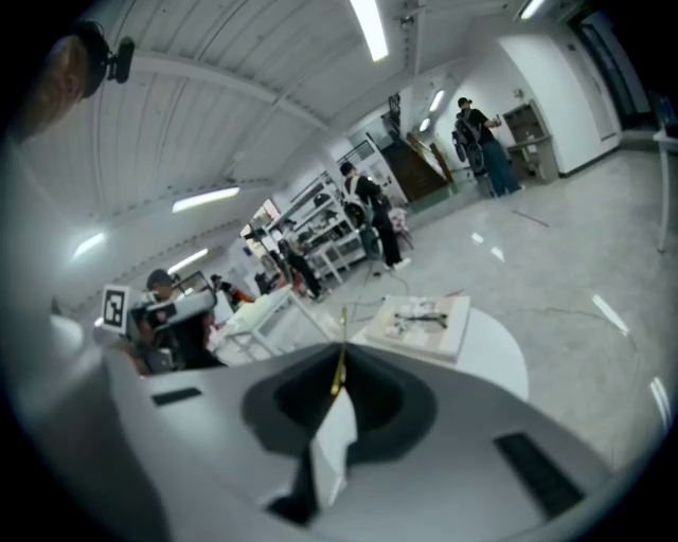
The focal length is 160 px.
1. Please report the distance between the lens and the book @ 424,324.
Around 0.36m.
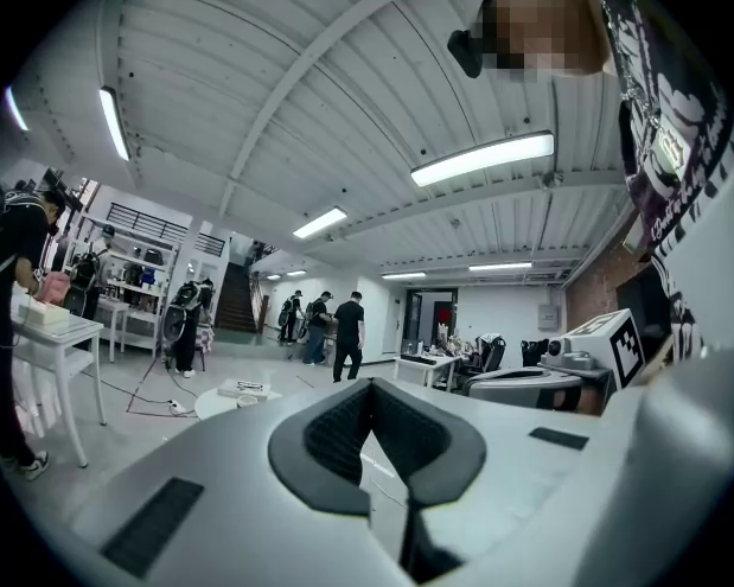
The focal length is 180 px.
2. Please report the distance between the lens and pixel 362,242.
Around 3.76m.
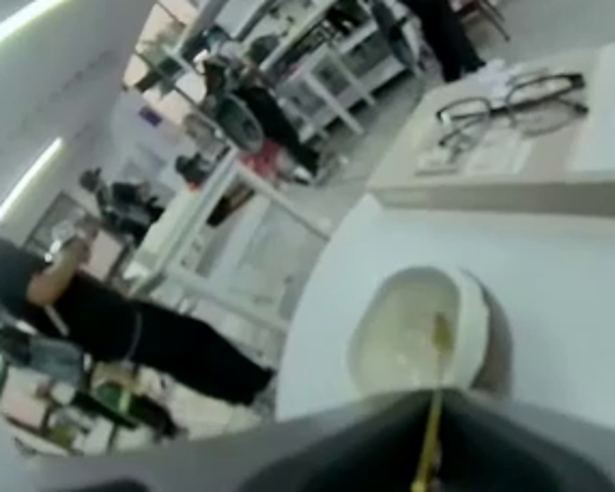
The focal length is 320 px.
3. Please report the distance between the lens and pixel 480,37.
Around 2.05m.
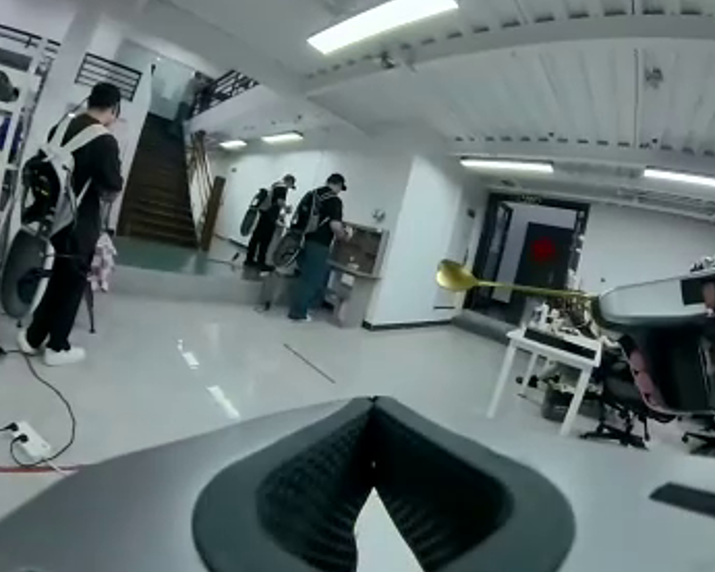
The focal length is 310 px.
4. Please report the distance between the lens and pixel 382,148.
Around 3.93m.
